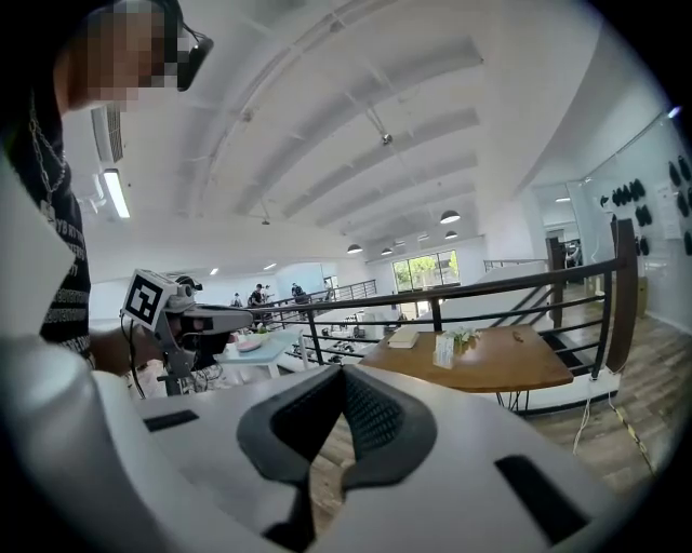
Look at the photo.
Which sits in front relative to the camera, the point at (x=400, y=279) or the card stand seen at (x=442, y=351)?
the card stand seen at (x=442, y=351)
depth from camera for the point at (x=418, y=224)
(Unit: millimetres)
6122 millimetres
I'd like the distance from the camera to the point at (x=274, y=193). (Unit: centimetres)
376.4 centimetres
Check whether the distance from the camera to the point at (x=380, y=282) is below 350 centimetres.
no
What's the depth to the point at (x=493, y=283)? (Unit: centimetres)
86.3 centimetres
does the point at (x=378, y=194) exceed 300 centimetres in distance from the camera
yes
